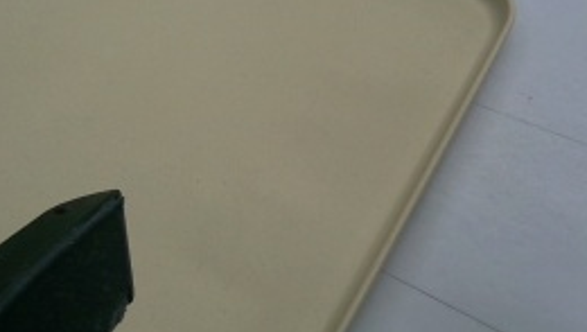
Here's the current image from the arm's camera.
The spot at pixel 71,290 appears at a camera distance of 73 millimetres.
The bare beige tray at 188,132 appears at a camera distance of 248 millimetres.
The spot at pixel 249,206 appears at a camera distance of 223 millimetres.
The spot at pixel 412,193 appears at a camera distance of 214 millimetres.
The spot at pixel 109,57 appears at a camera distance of 282 millimetres.
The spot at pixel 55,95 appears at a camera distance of 273 millimetres.
